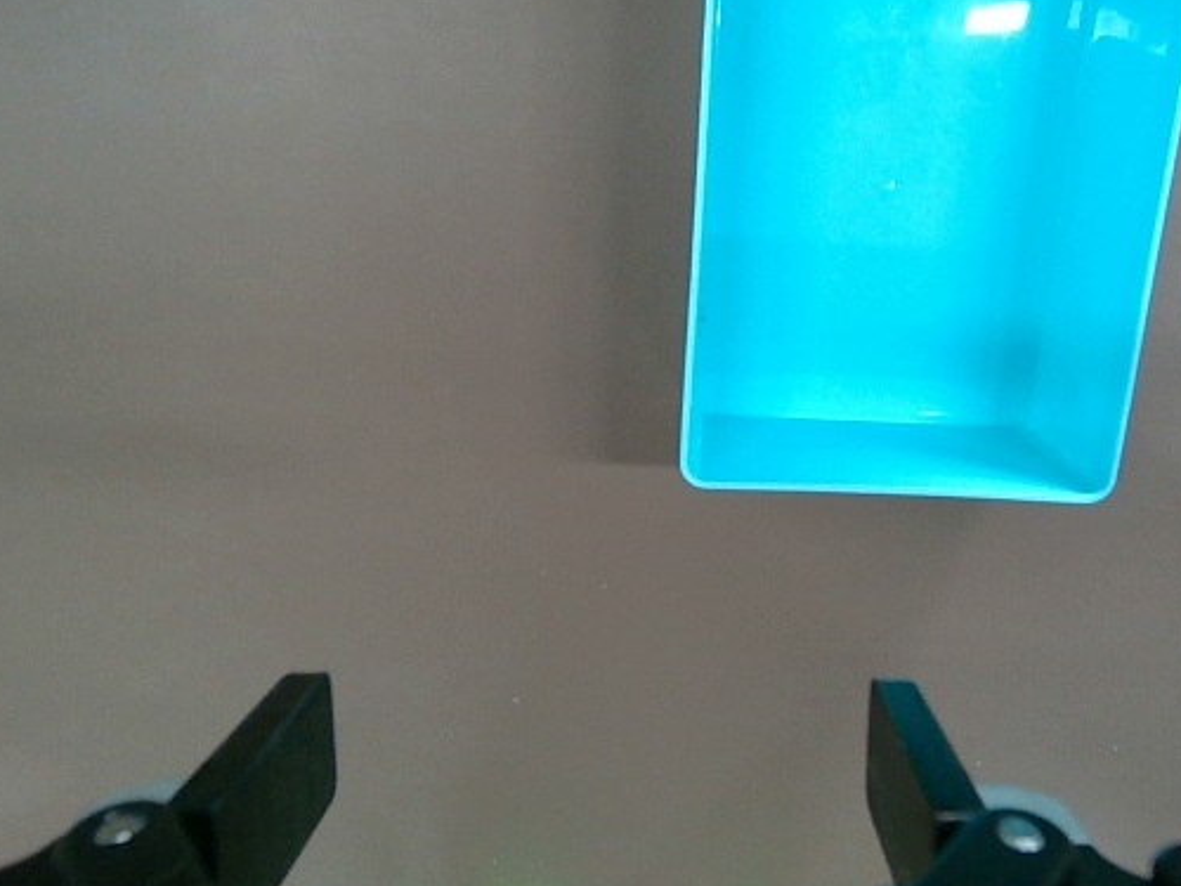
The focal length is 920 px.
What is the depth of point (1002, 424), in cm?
59.5
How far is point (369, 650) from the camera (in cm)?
63.5
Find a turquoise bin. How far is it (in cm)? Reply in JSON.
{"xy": [943, 69], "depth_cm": 54.1}
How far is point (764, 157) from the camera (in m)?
0.553
